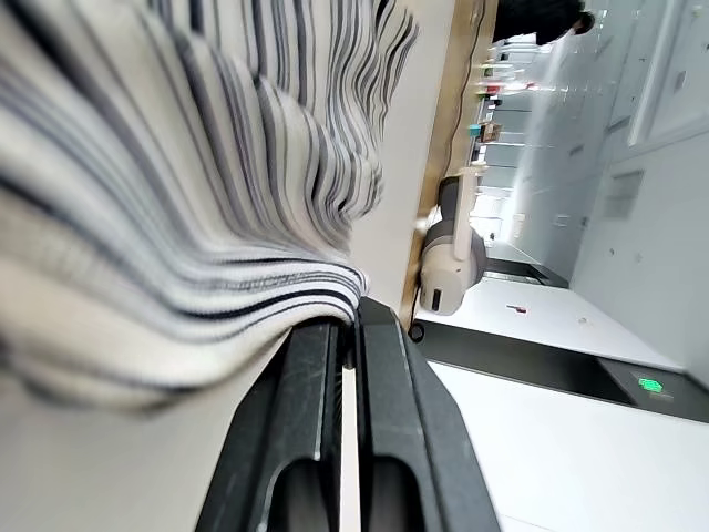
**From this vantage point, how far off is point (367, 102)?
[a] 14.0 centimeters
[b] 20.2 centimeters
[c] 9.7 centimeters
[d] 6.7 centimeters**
a

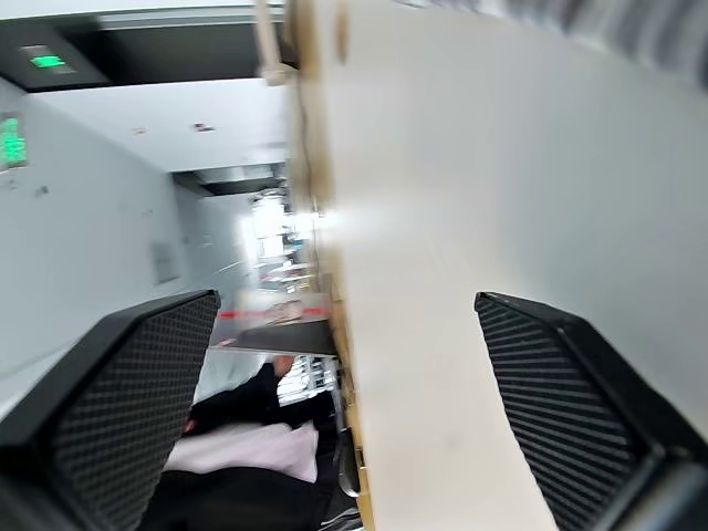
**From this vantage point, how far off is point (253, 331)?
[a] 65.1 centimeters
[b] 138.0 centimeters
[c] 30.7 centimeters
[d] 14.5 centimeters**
a

